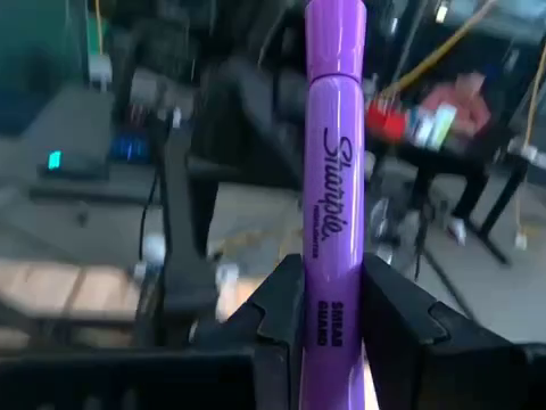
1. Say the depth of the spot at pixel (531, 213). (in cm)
366.9
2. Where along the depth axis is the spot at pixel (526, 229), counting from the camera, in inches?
130.9
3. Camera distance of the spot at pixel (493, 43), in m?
3.156
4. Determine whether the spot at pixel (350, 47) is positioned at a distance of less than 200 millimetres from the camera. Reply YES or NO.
YES
